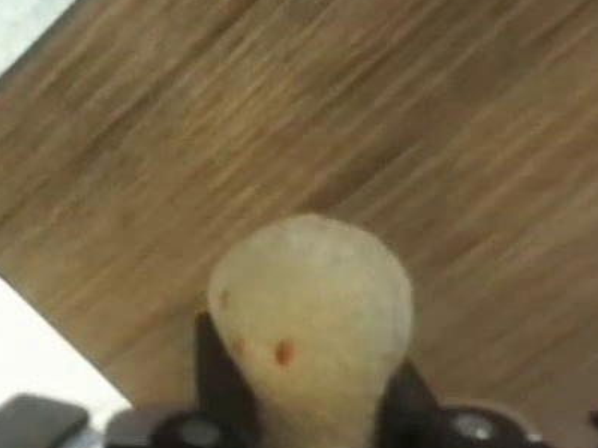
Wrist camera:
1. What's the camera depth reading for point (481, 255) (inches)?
8.3 in
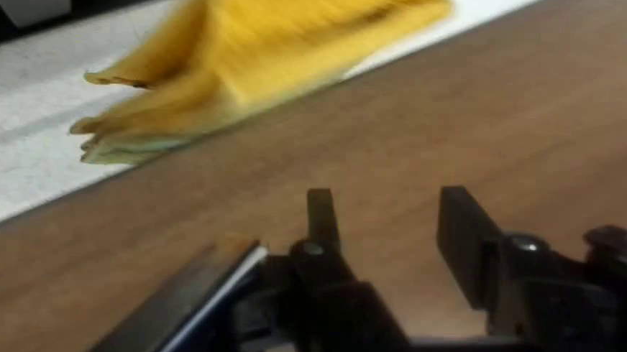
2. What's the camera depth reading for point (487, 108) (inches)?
11.3 in
